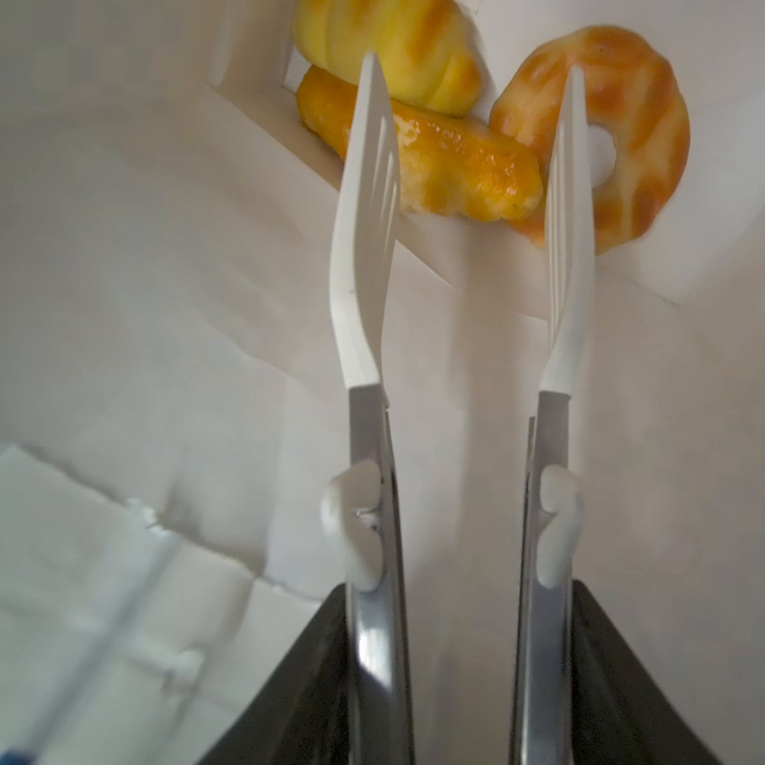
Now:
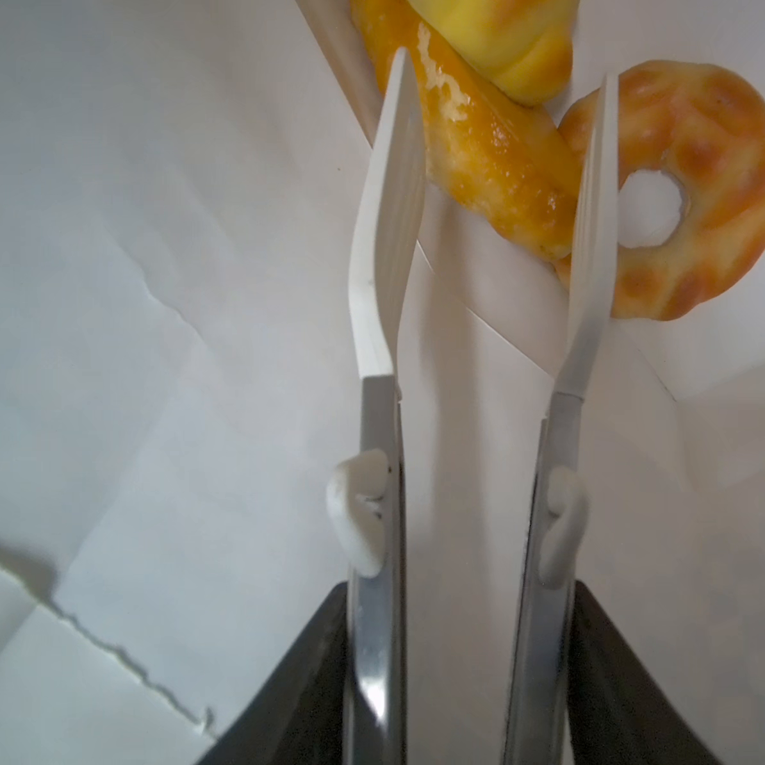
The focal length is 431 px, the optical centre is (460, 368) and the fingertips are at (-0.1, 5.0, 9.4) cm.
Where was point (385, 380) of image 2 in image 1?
[371, 388]
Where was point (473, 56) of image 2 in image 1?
[406, 94]
